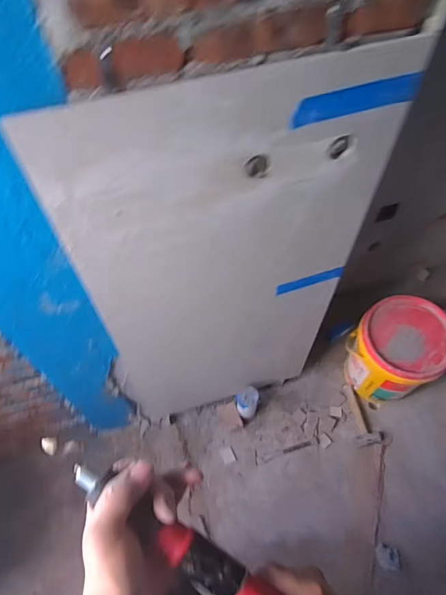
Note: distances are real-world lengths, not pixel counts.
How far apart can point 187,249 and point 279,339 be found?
1.845ft

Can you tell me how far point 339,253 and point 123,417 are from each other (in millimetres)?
948

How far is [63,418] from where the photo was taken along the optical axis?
130.6cm

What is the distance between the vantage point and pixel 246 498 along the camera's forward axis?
143.1 cm

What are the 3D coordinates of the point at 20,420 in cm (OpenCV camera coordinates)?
(-60.5, 37.4, 118.8)

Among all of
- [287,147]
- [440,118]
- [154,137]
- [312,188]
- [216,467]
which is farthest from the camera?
[216,467]

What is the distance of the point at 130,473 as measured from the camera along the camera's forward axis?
1.031ft

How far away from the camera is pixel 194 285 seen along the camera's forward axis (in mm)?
1006

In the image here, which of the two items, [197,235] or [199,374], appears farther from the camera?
[199,374]

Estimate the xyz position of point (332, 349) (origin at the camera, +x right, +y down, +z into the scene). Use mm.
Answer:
(461, 228, 1706)

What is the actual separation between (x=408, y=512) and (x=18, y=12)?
167.4 cm

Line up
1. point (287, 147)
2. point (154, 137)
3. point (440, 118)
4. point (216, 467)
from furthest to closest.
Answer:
point (216, 467), point (440, 118), point (287, 147), point (154, 137)

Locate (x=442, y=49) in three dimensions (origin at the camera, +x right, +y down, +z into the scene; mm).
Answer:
(588, -647, 1202)

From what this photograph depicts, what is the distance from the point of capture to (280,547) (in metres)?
1.351

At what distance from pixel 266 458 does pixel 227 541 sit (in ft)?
1.084

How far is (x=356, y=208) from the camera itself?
2.887ft

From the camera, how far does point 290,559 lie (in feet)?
4.372

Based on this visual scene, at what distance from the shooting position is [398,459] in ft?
4.993

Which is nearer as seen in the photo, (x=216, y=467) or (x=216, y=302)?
(x=216, y=302)

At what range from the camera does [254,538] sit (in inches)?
53.96

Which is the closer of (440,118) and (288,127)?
(288,127)

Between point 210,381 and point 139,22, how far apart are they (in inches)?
45.73

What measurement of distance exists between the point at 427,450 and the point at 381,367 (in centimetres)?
49.1
